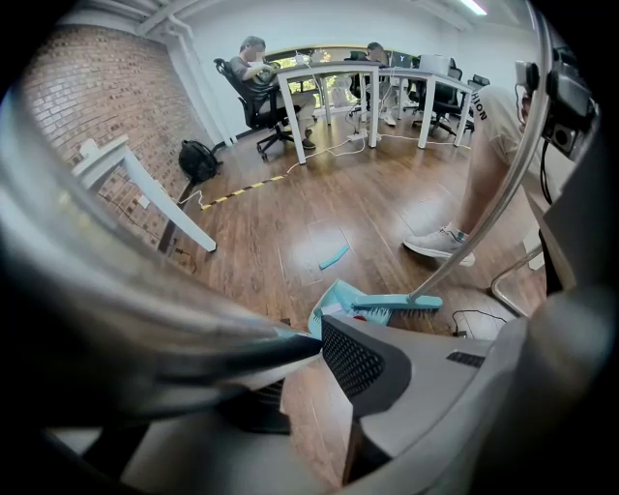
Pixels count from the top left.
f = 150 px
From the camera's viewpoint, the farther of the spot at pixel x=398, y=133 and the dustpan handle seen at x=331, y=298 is the spot at pixel x=398, y=133.
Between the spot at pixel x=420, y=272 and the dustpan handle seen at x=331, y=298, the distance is 418 mm.
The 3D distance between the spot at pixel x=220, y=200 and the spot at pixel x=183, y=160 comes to 878 mm.
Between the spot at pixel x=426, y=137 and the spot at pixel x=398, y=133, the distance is 436 mm.
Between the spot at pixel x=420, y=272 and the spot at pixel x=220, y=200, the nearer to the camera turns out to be the spot at pixel x=420, y=272.
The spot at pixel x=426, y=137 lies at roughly 1171 mm from the camera.
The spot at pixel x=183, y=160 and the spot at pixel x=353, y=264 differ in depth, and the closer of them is the spot at pixel x=353, y=264.
